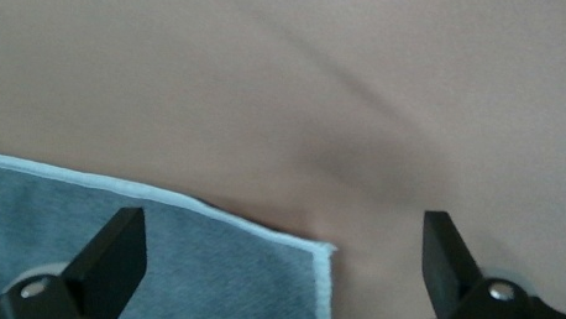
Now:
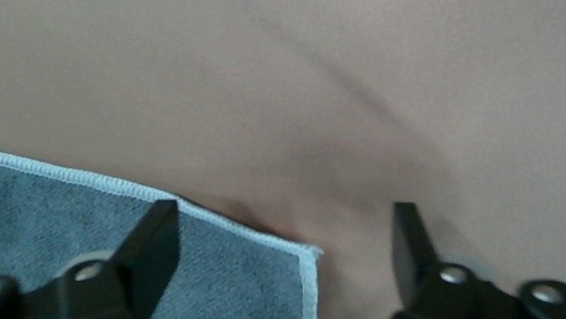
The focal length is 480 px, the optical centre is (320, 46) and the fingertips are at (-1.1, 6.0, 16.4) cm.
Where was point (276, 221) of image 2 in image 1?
[290, 220]
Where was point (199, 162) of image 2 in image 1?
[212, 164]
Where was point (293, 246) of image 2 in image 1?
[308, 244]
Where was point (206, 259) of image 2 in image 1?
[223, 256]
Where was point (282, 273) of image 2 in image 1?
[296, 269]
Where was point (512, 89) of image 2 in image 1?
[509, 95]
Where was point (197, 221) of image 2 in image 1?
[213, 222]
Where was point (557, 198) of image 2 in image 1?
[551, 194]
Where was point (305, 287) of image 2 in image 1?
[319, 281]
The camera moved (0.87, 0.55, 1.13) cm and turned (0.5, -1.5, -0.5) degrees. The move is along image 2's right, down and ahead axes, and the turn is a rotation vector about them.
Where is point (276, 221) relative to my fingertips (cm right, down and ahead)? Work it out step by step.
Match in image 1: (290, 220)
Lens distortion: small
Without the rotation = (290, 220) rotated by (-0.5, 1.5, 0.5) degrees = (301, 224)
Parallax in x = 301 - 276 = 25 px
Pixels from centre = 301 - 320 = -19 px
Depth = (focal length * move right - pixels from centre * move ahead) / parallax = (480 * 0.87 - (-19) * 1.13) / 25 = (417.6 - (-21.47)) / 25 = 439.07 / 25 = 17.6 cm
Right of the camera = (x - centre x) * depth / focal length = (276 - 320) * 17.6 / 480 = -1.6 cm
Down from the camera = (y - centre y) * depth / focal length = (221 - 46) * 17.6 / 480 = 6.4 cm
Offset = (right, down, depth) - fingertips = (-1.6, 6.4, 17.6) - (-1.1, 6.0, 16.4) = (-0.5, 0.4, 1.2) cm
Would the fingertips close on that exact spot? maybe
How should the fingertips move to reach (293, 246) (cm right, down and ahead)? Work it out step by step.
Match in image 1: (308, 244)
Lens distortion: small
Without the rotation = (308, 244) rotated by (-0.5, 1.5, 0.5) degrees = (319, 249)
Parallax in x = 319 - 293 = 26 px
Pixels from centre = 319 - 320 = -1 px
Depth = (focal length * move right - pixels from centre * move ahead) / parallax = (480 * 0.87 - (-1) * 1.13) / 26 = (417.6 - (-1.13)) / 26 = 418.73 / 26 = 16.1 cm
Right of the camera = (x - centre x) * depth / focal length = (293 - 320) * 16.1 / 480 = -0.9 cm
Down from the camera = (y - centre y) * depth / focal length = (246 - 46) * 16.1 / 480 = 6.7 cm
Offset = (right, down, depth) - fingertips = (-0.9, 6.7, 16.1) - (-1.1, 6.0, 16.4) = (0.2, 0.7, -0.3) cm
Would the fingertips close on that exact spot? yes
